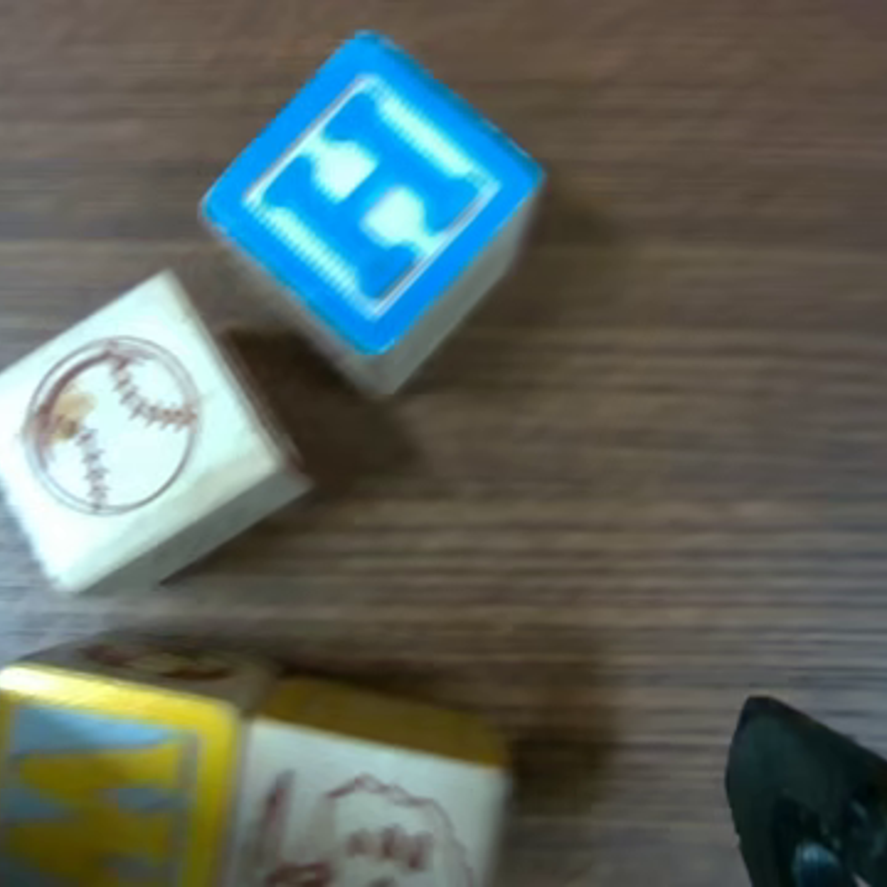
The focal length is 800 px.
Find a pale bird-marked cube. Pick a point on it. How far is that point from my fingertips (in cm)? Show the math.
Where the fingertips would meet: pixel (345, 735), depth ≈ 9.5 cm
Pale bird-marked cube: pixel (368, 205), depth ≈ 9.7 cm
Forward = object depth − fingertip depth = 9.7 − 9.5 = 0.2 cm
Right of the fingertips ≈ 0.3 cm
Down from the fingertips ≈ -6.3 cm
Total distance = √(forward² + right² + down²) = √(0.2² + 0.3² + (-6.3)²) = 6.3 cm
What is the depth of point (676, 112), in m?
0.127
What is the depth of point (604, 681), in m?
0.117
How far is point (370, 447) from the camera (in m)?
0.124
